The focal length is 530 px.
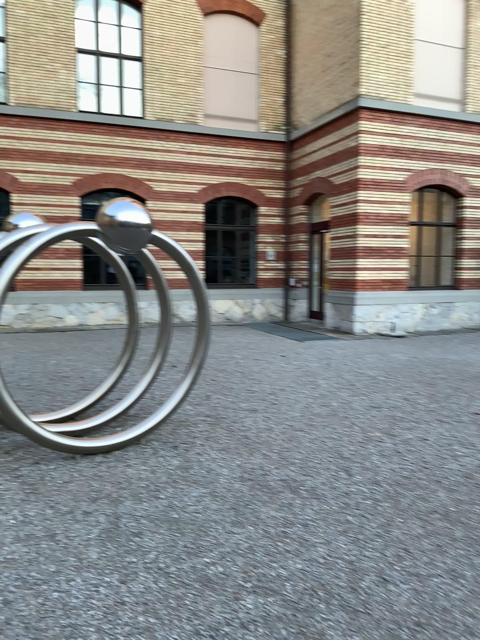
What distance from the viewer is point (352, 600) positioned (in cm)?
260

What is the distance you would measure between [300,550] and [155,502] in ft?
3.55

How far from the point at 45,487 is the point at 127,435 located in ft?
3.48

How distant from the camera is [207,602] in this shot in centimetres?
256

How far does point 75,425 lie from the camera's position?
4832 mm

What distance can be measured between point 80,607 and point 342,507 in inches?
70.3

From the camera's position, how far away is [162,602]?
256 centimetres

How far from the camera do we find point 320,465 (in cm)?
428

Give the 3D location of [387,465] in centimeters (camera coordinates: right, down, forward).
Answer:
(119, 122, 428)

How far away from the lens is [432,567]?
9.47 ft

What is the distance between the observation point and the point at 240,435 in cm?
493

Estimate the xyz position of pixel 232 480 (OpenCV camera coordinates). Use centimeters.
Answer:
(-5, 125, 398)

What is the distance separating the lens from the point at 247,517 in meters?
3.41

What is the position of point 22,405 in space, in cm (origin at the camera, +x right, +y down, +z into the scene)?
(-202, 86, 496)

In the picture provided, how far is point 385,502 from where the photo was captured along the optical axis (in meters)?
3.64
